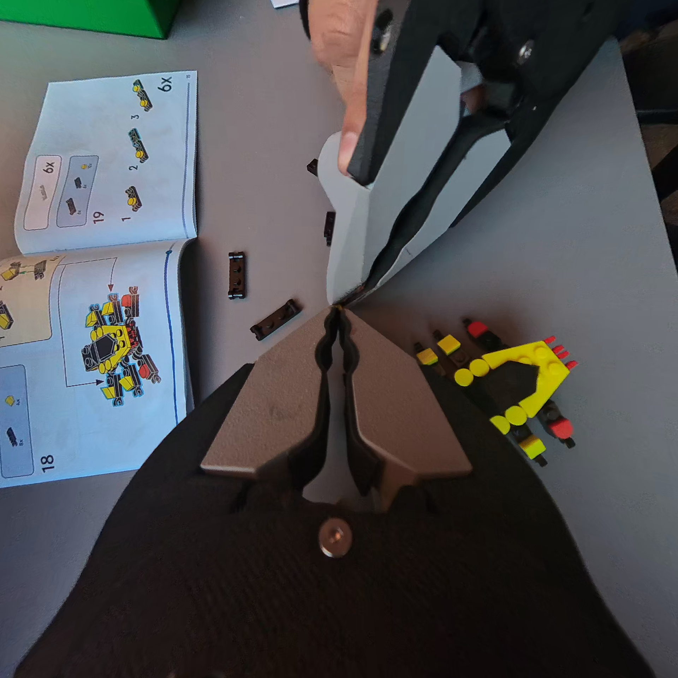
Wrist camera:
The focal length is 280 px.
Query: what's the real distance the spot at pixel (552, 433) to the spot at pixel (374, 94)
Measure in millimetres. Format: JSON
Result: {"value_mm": 153}
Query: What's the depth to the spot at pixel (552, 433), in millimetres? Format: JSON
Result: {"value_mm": 131}
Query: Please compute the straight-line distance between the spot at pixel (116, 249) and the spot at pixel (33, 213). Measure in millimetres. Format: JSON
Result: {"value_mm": 63}
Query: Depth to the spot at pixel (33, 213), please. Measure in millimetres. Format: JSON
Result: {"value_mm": 170}
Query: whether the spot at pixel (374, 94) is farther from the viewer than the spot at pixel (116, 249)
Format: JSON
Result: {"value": false}
